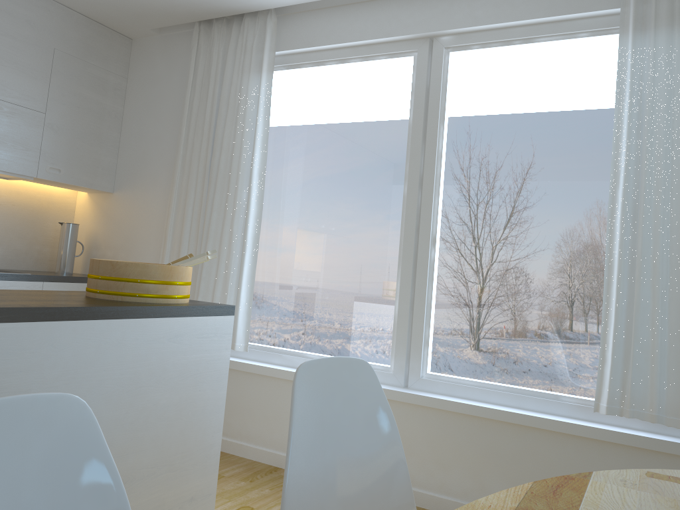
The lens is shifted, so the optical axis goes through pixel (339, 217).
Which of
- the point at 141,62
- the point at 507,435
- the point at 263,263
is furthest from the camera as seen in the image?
the point at 141,62

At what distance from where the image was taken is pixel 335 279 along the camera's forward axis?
3.40 meters

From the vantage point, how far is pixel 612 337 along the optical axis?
8.28 feet

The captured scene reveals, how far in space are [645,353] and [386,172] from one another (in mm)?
1574

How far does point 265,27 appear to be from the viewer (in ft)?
12.2

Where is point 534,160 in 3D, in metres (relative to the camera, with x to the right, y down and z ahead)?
(0.98, -0.29, 2.96)

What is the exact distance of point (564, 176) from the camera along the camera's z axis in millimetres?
2876

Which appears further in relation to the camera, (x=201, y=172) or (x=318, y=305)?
(x=201, y=172)

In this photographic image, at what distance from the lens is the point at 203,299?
356cm

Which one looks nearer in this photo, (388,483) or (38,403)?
(38,403)

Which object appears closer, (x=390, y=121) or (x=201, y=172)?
(x=390, y=121)

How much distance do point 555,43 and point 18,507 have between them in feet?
9.69

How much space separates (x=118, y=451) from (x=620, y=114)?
8.08 feet

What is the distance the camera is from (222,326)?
227 centimetres

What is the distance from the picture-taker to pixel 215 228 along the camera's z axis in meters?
3.62

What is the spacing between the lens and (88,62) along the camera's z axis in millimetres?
4027

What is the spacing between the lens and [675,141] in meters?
2.52

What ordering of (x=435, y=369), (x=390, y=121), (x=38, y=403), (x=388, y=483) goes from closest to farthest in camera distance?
(x=38, y=403), (x=388, y=483), (x=435, y=369), (x=390, y=121)

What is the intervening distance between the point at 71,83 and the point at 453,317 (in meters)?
2.90

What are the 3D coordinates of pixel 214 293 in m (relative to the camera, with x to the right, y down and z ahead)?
(-0.76, 0.46, 3.54)

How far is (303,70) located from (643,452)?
8.96ft

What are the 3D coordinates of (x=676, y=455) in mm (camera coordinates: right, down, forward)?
(1396, 985, 2440)

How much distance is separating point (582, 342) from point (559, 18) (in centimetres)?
158
